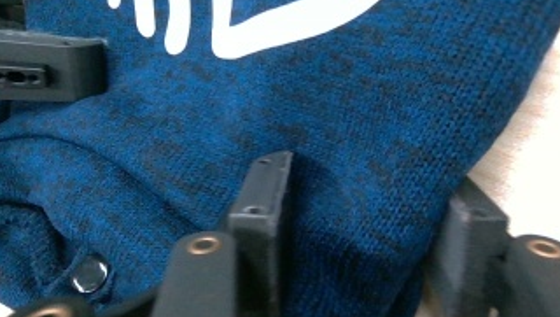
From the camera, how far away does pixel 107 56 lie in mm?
146

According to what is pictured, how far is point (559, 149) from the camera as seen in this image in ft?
0.314

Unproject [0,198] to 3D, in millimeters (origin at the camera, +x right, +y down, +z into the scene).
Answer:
(-88, 13, 128)

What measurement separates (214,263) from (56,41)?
11.3cm

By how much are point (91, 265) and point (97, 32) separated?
10.3 cm

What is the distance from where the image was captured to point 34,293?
0.345 feet

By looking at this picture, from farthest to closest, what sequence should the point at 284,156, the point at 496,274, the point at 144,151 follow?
the point at 144,151, the point at 284,156, the point at 496,274

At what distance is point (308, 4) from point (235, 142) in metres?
0.038

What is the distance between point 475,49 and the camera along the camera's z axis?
6.9 cm

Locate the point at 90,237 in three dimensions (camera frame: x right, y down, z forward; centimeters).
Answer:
(-4.7, 2.0, 10.0)

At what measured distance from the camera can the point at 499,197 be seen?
9.9cm

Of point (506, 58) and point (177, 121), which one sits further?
point (177, 121)

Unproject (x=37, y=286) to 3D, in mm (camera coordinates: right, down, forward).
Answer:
(-64, 34, 107)

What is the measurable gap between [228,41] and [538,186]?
0.295ft

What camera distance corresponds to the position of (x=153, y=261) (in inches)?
3.62

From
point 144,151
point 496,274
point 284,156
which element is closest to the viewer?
point 496,274

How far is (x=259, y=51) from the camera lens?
9.4 centimetres

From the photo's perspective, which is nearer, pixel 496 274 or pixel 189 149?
pixel 496 274

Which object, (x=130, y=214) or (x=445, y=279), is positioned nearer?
(x=445, y=279)

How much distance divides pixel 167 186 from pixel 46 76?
68mm

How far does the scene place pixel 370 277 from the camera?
7.4 centimetres

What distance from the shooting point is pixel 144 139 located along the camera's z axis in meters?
0.111

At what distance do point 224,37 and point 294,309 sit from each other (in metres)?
0.067
